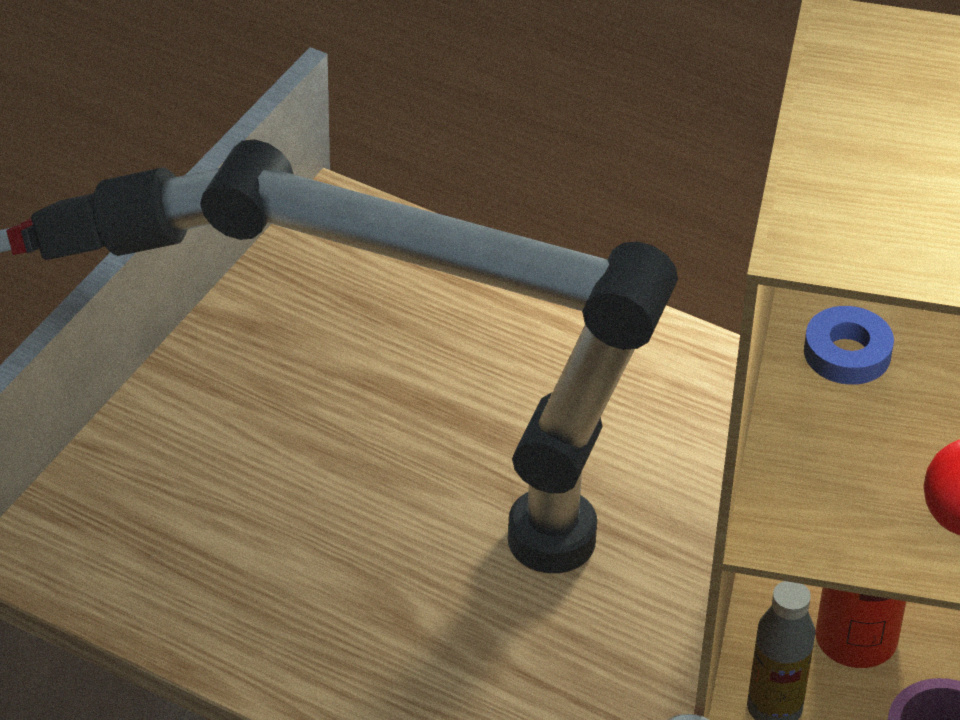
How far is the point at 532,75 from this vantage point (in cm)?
397.3

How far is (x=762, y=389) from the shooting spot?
225.0 cm

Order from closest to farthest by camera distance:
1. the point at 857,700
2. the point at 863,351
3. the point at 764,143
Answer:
the point at 863,351, the point at 857,700, the point at 764,143

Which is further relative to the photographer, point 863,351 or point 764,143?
point 764,143

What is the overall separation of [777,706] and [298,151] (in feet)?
2.571

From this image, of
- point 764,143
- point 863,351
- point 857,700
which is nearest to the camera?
point 863,351

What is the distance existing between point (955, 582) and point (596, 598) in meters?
0.452

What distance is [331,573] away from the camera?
98.55 inches

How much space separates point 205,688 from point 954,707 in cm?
62.3

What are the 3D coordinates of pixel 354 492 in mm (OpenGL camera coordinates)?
(-112, -119, -2570)

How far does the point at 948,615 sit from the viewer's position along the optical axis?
2.475 metres

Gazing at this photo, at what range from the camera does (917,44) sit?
2.088 m

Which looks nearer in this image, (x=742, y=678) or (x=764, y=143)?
(x=742, y=678)

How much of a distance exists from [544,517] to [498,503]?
0.312ft

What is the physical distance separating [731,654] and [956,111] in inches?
23.60

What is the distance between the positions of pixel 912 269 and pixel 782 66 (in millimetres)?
2110

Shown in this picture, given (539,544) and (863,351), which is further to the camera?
(539,544)

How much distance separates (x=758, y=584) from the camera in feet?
8.184

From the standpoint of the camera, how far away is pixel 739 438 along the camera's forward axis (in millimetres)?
2042

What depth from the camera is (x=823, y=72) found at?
81.25 inches

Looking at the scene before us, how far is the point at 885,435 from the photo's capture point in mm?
2218

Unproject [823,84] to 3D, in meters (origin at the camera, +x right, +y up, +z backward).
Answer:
(0.246, 0.197, -2.054)

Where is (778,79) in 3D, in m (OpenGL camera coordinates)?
(0.413, 0.388, -3.978)
